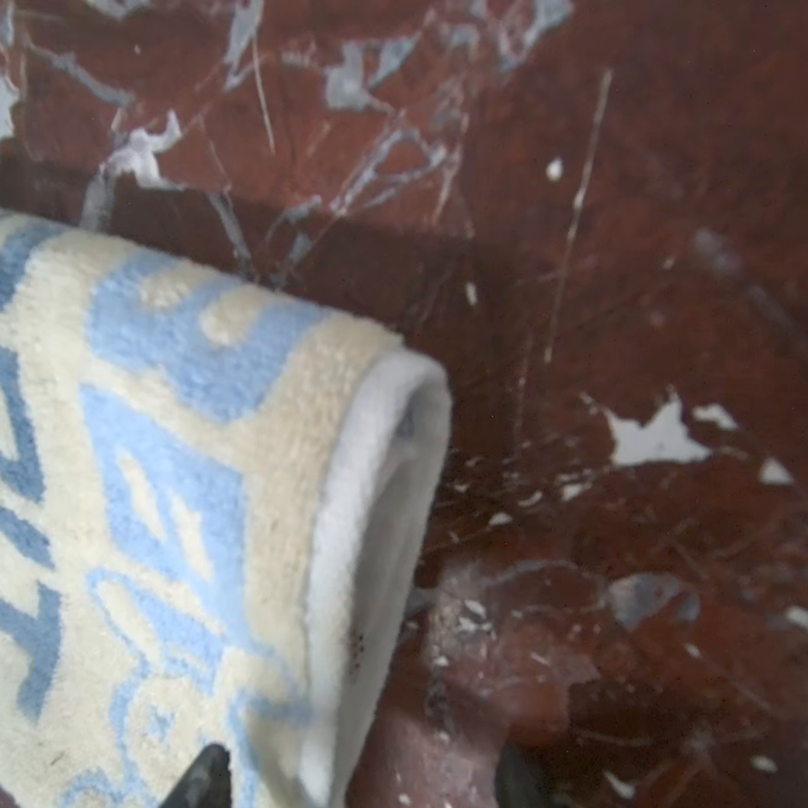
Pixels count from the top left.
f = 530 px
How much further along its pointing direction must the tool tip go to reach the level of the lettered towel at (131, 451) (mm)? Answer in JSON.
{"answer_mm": 26}
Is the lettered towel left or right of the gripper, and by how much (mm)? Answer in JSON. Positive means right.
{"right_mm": -40}
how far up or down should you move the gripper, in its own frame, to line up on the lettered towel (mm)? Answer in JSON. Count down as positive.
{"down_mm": -47}
